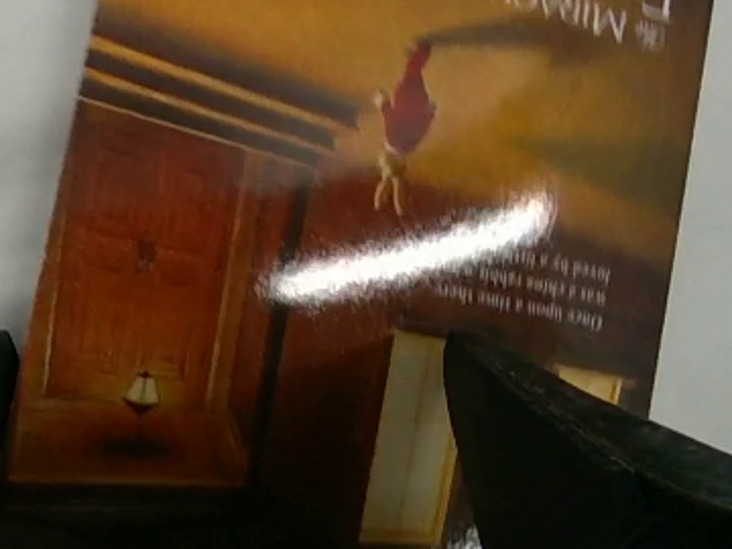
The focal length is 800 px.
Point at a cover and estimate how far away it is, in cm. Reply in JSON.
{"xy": [395, 59], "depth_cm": 15.1}
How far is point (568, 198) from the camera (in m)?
0.161
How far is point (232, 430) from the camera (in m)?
0.143
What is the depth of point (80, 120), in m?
0.138
